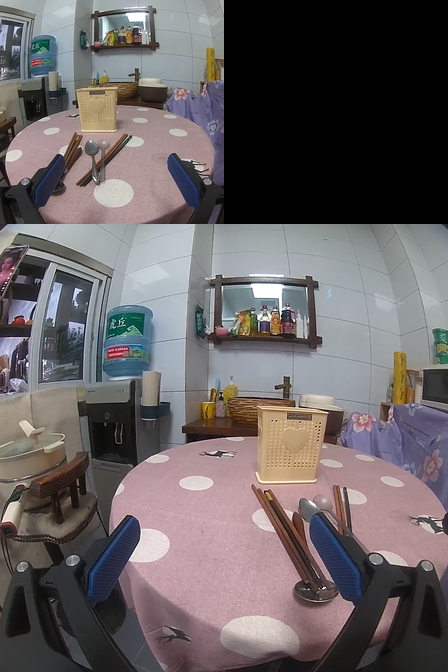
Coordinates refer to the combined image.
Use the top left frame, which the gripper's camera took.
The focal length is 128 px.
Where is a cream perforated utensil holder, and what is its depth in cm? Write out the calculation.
Location: (98, 110)
Opposite edges: (96, 87), (96, 132)
Span in the image = 132 - 87 = 45 px
Actual span: about 15.8 cm
Distance from the camera = focal length * actual span / span in the image = 128 * 15.8 / 45 = 44.9 cm
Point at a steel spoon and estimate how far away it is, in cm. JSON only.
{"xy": [92, 153], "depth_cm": 31.6}
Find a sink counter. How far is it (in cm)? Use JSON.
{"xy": [122, 92], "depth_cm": 103.8}
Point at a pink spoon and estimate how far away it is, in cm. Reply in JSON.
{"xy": [103, 154], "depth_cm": 30.8}
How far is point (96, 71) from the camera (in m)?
1.409
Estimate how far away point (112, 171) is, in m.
0.258
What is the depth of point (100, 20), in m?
1.234
